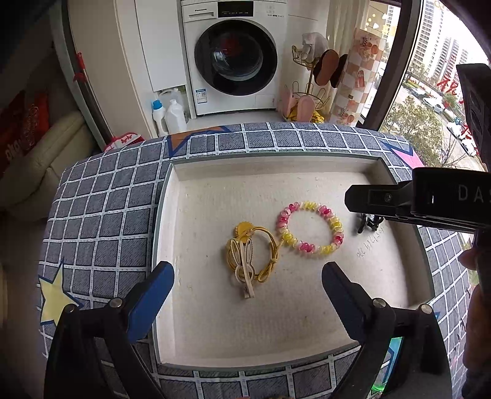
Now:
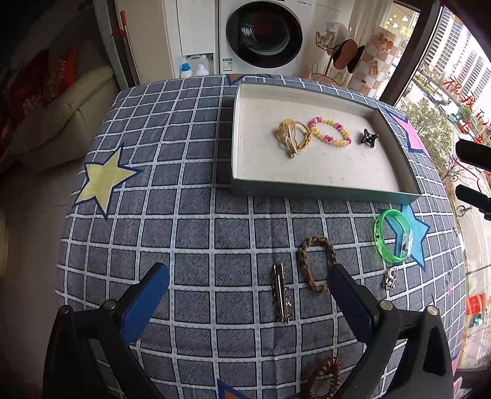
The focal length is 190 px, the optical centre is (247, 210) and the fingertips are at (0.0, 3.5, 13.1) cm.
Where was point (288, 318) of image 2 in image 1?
out of view
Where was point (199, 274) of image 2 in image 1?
out of view
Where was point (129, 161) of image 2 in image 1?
[70, 288]
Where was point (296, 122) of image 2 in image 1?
[256, 229]
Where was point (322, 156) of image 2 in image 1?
[297, 282]
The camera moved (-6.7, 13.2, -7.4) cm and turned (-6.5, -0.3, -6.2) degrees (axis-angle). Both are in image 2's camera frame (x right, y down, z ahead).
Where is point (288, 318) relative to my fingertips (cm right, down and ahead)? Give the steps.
Same point in image 1: out of view, so can't triangulate
Estimated depth: about 16.8 cm
Right of the camera: about 4.2 cm
Down from the camera: about 11.0 cm
From the fingertips = (right, down, depth) - fingertips = (4.2, 11.0, 16.8) - (0.0, 3.5, 13.1) = (4.2, 7.5, 3.7) cm
If I closed now, would that point be between the fingertips? no
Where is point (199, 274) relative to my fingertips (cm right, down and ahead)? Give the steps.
Same point in image 1: out of view, so can't triangulate
Estimated depth: about 18.2 cm
Right of the camera: about -4.9 cm
Down from the camera: about 6.6 cm
From the fingertips = (right, down, depth) - fingertips = (-4.9, 6.6, 18.2) - (0.0, 3.5, 13.1) = (-4.9, 3.1, 5.1) cm
If I closed now, would that point be between the fingertips? no
